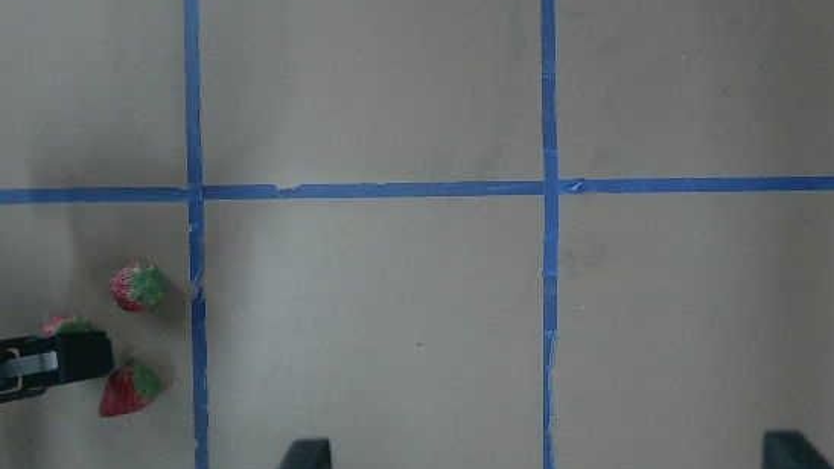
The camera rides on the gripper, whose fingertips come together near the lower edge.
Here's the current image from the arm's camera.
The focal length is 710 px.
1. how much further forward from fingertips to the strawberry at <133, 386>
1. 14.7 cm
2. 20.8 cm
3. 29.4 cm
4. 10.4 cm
3. 29.4 cm
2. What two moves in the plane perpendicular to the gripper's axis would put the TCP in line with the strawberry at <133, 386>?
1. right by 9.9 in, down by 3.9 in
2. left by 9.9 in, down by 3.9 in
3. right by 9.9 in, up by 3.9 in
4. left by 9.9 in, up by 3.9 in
2. left by 9.9 in, down by 3.9 in
